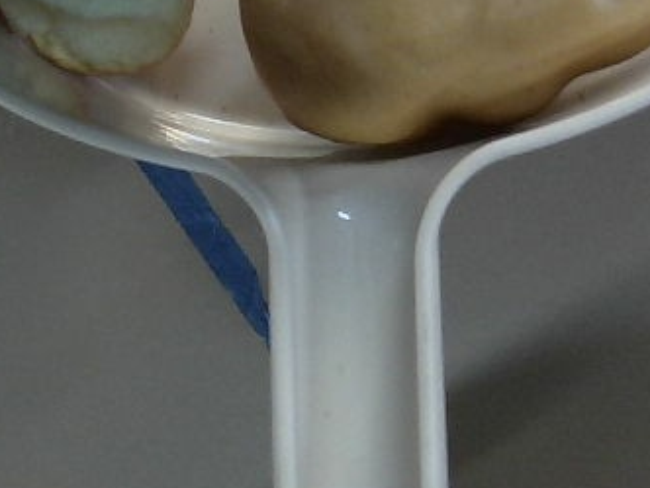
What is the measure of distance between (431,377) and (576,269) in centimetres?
10.5

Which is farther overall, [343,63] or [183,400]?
[183,400]

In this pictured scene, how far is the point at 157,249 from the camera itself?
0.248 m

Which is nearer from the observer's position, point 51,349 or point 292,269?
point 292,269

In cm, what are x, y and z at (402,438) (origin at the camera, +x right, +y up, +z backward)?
(1.3, -3.2, -14.9)

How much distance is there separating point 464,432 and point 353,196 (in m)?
0.116

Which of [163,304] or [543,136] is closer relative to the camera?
[543,136]

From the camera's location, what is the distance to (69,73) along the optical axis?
18.6 cm

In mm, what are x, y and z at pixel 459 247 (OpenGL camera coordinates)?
(35, -1, -241)

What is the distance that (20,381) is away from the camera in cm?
25.5

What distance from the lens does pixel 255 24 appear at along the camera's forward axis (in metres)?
0.167

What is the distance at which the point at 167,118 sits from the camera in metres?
0.195

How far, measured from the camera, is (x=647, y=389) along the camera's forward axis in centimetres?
24.0

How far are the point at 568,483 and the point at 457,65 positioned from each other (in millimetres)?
136

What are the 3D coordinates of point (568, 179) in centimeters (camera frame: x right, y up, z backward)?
(6.3, 1.7, -23.7)

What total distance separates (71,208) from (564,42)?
5.79 inches

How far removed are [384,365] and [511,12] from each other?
2.42 inches

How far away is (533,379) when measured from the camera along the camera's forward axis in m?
0.243

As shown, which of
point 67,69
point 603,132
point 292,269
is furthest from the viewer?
point 603,132

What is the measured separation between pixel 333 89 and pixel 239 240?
0.090 meters

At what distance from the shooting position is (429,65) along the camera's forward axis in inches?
6.12

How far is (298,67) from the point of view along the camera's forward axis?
0.165m

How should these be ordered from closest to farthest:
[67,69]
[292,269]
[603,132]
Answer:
[292,269] → [67,69] → [603,132]
